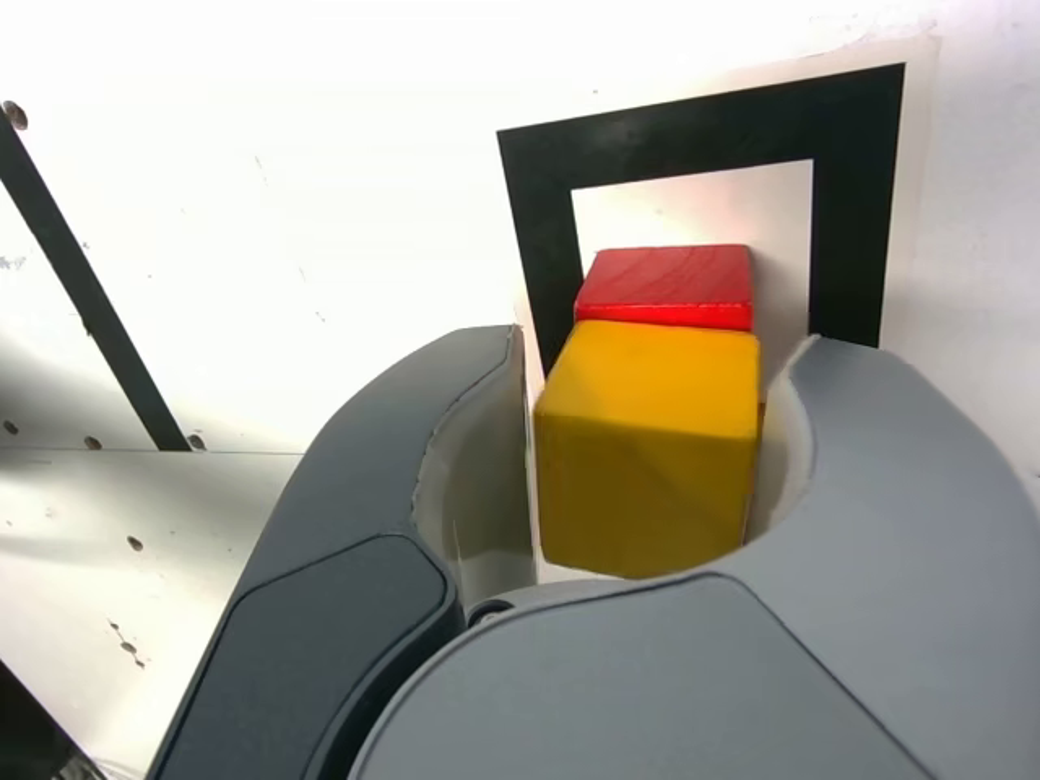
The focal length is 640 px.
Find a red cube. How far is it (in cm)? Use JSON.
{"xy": [662, 285], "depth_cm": 15.5}
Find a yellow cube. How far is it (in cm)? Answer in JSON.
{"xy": [647, 407], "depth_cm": 12.0}
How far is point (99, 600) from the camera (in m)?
0.382
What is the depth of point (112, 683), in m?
0.446
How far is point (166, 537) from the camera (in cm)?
32.4
